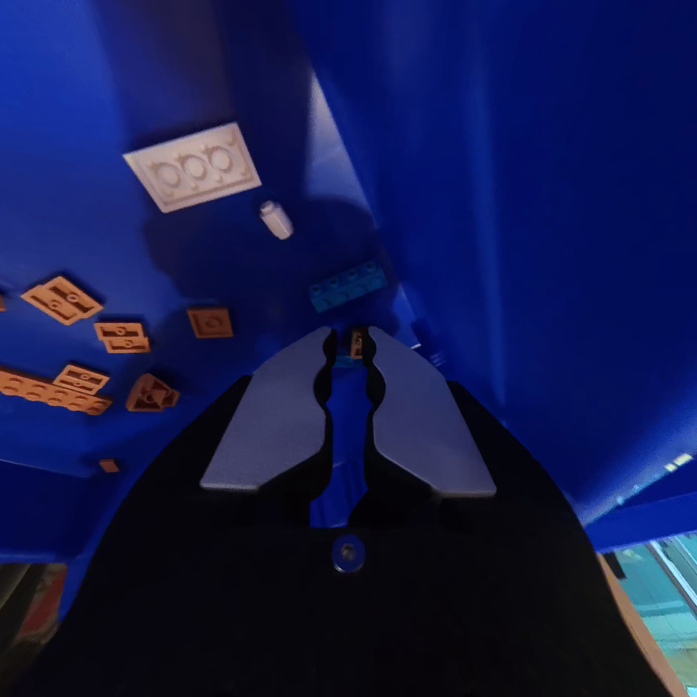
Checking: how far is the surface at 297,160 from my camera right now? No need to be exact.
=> Around 0.09 m
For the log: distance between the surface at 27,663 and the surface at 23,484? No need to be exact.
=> Around 0.22 m
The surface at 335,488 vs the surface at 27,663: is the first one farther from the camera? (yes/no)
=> No
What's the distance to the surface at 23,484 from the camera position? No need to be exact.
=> Around 0.19 m
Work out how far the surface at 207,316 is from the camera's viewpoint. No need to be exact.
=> Around 0.13 m
